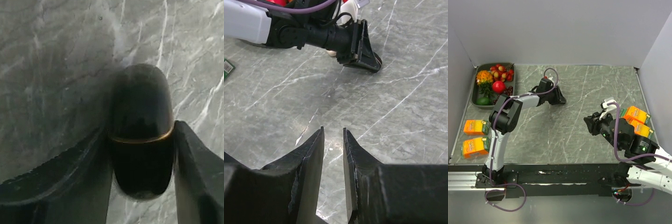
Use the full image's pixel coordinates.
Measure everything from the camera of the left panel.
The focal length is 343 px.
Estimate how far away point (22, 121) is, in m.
0.127
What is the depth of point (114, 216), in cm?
16.6
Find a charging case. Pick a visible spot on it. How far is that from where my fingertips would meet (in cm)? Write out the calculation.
Where the fingertips would meet: pixel (142, 127), depth ≈ 14.9 cm
Charging case: pixel (139, 128), depth ≈ 11.1 cm
Forward = object depth − fingertip depth = 11.1 − 14.9 = -3.8 cm
Right of the fingertips ≈ 0.0 cm
Down from the fingertips ≈ -0.4 cm
Distance = √(forward² + right² + down²) = √((-3.8)² + 0.0² + (-0.4)²) = 3.8 cm
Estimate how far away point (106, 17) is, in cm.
14.2
